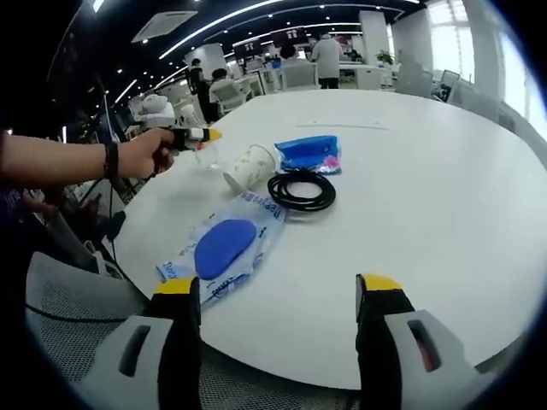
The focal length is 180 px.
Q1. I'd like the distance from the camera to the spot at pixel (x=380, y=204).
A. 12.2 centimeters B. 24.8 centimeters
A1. B

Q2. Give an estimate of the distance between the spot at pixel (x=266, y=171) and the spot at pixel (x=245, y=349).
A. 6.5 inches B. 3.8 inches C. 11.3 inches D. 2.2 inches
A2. C

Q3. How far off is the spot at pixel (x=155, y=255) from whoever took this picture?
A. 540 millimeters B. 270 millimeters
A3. B

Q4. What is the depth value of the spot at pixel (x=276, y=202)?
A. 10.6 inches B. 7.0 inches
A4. A

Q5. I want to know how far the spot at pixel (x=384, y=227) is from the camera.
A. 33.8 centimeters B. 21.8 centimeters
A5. B

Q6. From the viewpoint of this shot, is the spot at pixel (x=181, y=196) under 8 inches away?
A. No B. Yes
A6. A

